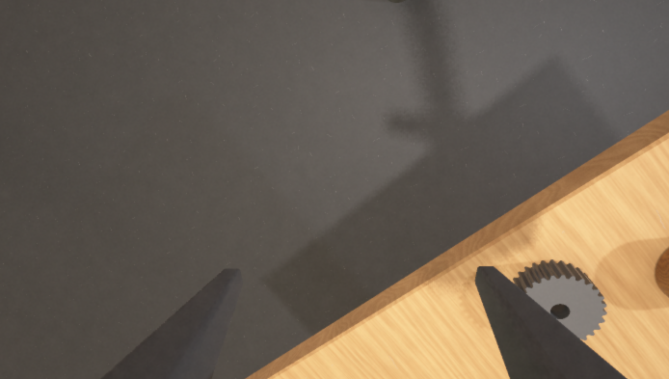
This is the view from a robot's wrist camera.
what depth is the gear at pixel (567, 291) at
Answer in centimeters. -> 20.7 cm
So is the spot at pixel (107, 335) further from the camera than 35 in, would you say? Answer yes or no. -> Yes
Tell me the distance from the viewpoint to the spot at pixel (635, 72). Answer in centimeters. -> 76.4 cm
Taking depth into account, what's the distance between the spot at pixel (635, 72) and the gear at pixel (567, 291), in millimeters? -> 869 mm
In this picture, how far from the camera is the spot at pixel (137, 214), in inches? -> 50.3 in
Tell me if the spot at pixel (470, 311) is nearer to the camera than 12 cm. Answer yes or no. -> No
